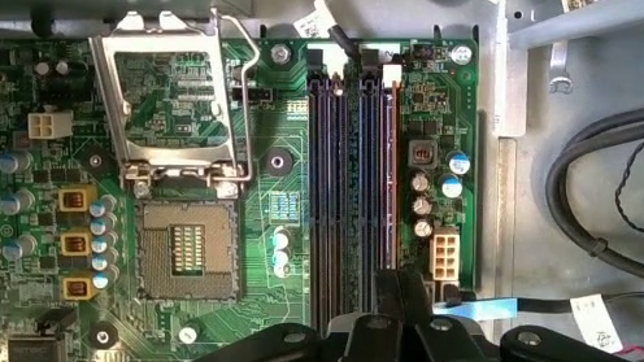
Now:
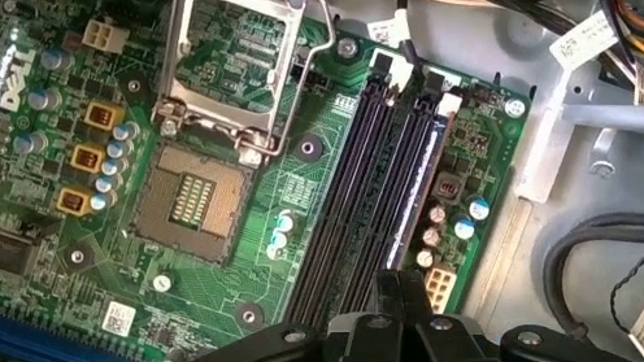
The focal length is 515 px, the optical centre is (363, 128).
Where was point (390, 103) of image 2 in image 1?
[338, 92]
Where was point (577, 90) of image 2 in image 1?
[517, 15]
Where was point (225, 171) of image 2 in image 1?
[208, 211]
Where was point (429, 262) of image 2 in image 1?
[428, 231]
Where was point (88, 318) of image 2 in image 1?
out of view
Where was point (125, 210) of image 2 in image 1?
[129, 279]
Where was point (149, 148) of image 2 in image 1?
[131, 214]
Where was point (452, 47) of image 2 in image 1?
[383, 17]
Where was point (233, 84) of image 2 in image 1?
[186, 127]
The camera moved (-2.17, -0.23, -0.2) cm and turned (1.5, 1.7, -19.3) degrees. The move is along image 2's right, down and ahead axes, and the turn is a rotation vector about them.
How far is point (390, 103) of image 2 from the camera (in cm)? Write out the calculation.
Same point in image 1: (338, 92)
Lens distortion: small
With the camera's turn undone = (338, 92) rotated by (-1.5, -1.7, 19.3) degrees = (334, 96)
Shift in x = 334 - 390 = -56 px
Pixels from centre = 334 - 363 = -29 px
Depth = (focal length * move right - pixels from centre * move ahead) / shift = (515 * (-2.17) - (-29) * (-0.2)) / (-56) = (-1117.55 - 5.8) / (-56) = -1123.35 / (-56) = 20.1 cm
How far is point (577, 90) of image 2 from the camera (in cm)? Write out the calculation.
Same point in image 1: (517, 15)
Lens distortion: small
With the camera's turn undone = (517, 15) rotated by (-1.5, -1.7, 19.3) degrees = (526, 84)
Shift in x = 526 - 577 = -51 px
Pixels from centre = 526 - 363 = 163 px
Depth = (focal length * move right - pixels from centre * move ahead) / shift = (515 * (-2.17) - 163 * (-0.2)) / (-51) = (-1117.55 - (-32.6)) / (-51) = -1084.95 / (-51) = 21.3 cm
